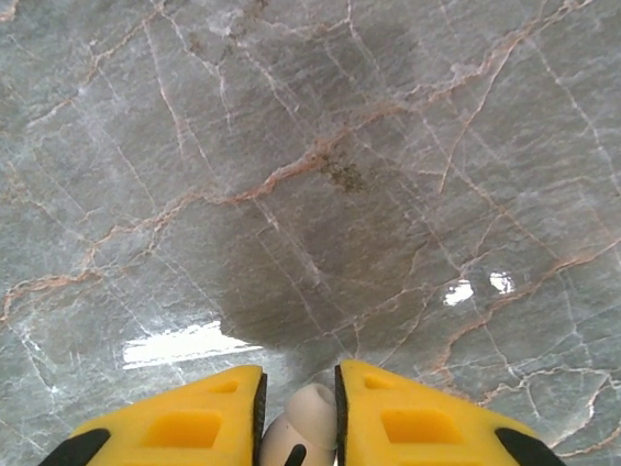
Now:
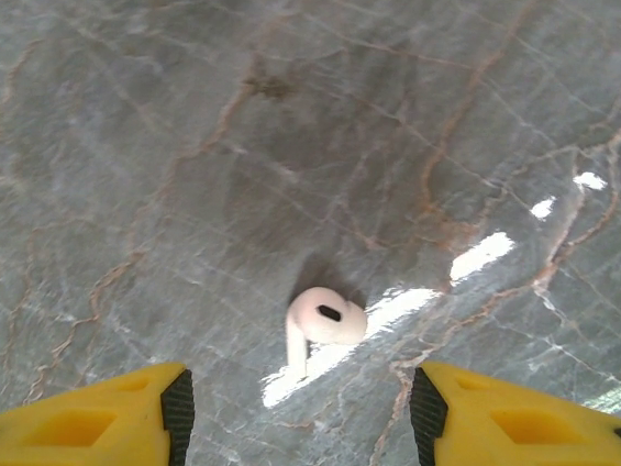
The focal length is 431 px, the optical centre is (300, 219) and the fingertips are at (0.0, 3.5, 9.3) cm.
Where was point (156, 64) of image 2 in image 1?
[221, 78]
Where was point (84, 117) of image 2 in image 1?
[98, 94]
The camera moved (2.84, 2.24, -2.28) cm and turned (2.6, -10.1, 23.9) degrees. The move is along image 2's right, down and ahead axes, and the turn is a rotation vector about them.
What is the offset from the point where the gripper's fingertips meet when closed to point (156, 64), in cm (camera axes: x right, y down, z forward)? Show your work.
In image 1: (221, 78)
Lens distortion: small
With the camera's turn undone = (221, 78) rotated by (-2.6, 10.1, -23.9) degrees = (252, 129)
Shift in x = 252 - 156 = 96 px
Pixels from centre = 252 - 300 = -48 px
Depth = (focal length · move right - pixels from centre · move ahead) / shift = (431 · 2.84 - (-48) · (-2.28)) / 96 = (1224.04 - 109.44) / 96 = 1114.6 / 96 = 11.6 cm
Right of the camera = (x - centre x) · depth / focal length = (156 - 300) · 11.6 / 431 = -3.9 cm
Down from the camera = (y - centre y) · depth / focal length = (64 - 219) · 11.6 / 431 = -4.2 cm
Offset = (right, down, depth) - fingertips = (-3.9, -4.2, 11.6) - (0.0, 3.5, 9.3) = (-3.9, -7.7, 2.3) cm
Between the fingers? no
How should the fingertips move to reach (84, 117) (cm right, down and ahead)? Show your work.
In image 1: (98, 94)
Lens distortion: small
With the camera's turn undone = (98, 94) rotated by (-2.6, 10.1, -23.9) degrees = (158, 192)
Shift in y = 192 - 117 = 75 px
Pixels from centre = 192 - 219 = -27 px
Depth = (focal length · move down - pixels from centre · move ahead) / shift = (431 · 2.24 - (-27) · (-2.28)) / 75 = (965.44 - 61.56) / 75 = 903.88 / 75 = 12.1 cm
Right of the camera = (x - centre x) · depth / focal length = (84 - 300) · 12.1 / 431 = -6.1 cm
Down from the camera = (y - centre y) · depth / focal length = (117 - 219) · 12.1 / 431 = -2.9 cm
Offset = (right, down, depth) - fingertips = (-6.1, -2.9, 12.1) - (0.0, 3.5, 9.3) = (-6.1, -6.4, 2.8) cm
Between the fingers? no
